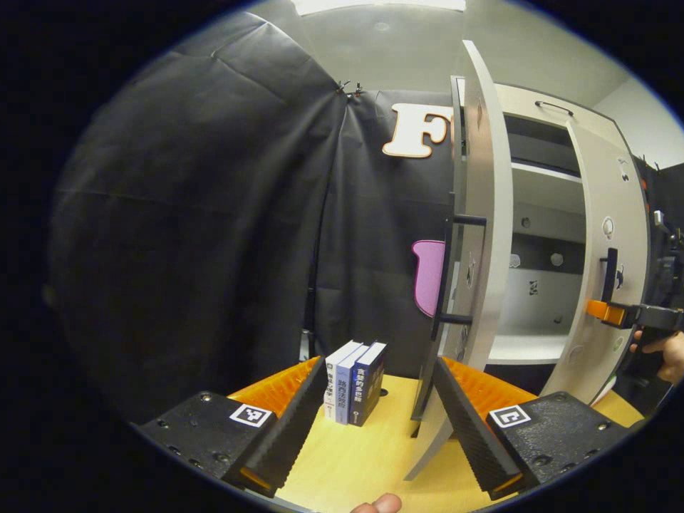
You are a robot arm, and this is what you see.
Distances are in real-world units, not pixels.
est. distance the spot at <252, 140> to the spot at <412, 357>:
34.9 inches
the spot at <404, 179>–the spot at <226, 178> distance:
21.5 inches
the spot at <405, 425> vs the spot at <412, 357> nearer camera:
The spot at <405, 425>
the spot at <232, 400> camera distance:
2.9 inches
